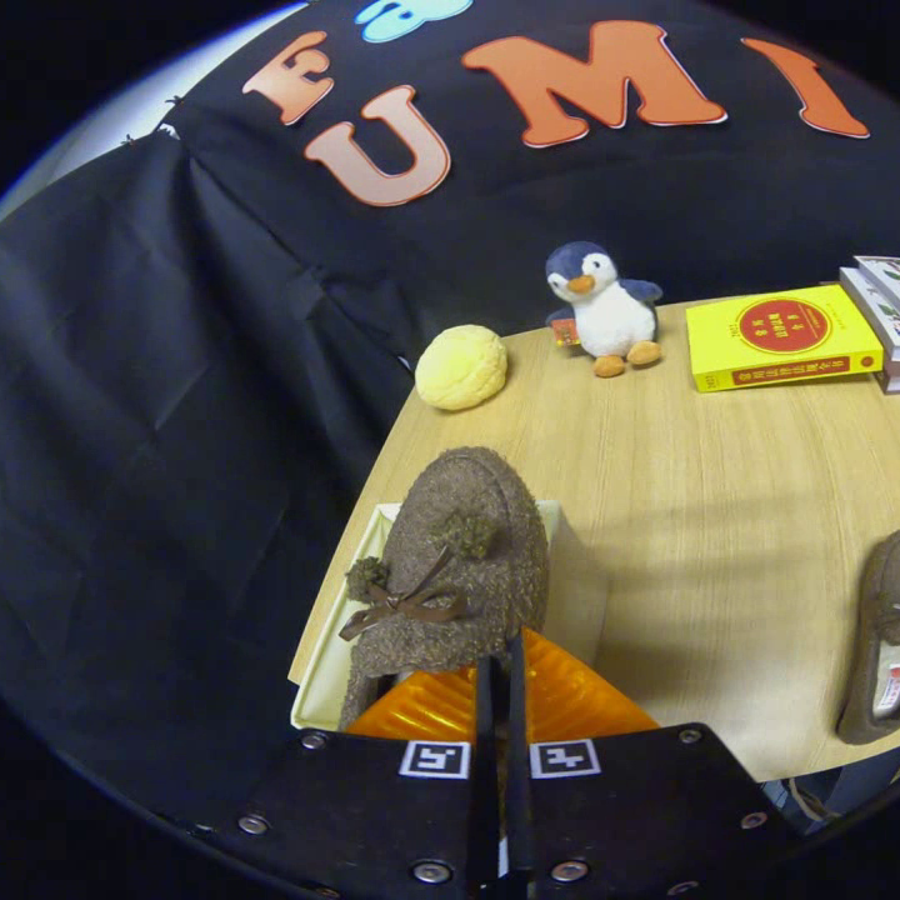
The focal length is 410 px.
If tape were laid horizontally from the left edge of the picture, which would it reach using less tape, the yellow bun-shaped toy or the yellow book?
the yellow bun-shaped toy
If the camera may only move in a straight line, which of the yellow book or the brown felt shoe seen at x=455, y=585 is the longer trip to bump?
the yellow book
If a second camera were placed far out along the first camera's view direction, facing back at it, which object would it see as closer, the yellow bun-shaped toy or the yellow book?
the yellow bun-shaped toy
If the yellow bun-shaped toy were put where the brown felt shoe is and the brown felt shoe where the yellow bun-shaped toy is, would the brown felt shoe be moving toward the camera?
no
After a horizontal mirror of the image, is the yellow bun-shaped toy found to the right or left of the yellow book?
right
